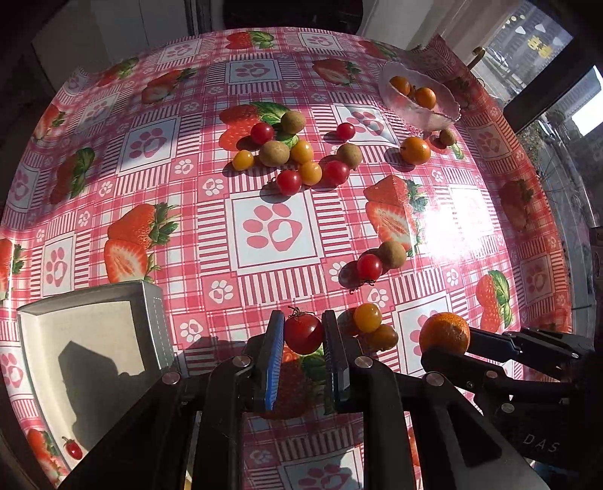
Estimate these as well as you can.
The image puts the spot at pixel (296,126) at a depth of 8 inches.
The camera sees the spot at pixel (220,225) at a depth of 7 inches.
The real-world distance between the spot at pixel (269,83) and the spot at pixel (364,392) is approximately 13 inches.
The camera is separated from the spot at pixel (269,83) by 10 inches.
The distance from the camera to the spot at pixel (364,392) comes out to 3 inches.
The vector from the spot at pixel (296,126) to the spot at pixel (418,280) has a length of 8 inches.
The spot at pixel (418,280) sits 8 inches from the camera.
